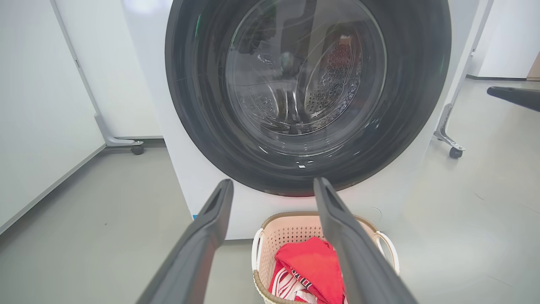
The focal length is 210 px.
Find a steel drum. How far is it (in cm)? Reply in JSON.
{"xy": [333, 80], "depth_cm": 39.9}
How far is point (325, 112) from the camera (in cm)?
43.4
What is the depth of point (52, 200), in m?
0.765
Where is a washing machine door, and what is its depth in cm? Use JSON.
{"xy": [198, 109], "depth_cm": 36.7}
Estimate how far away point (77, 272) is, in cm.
52.4
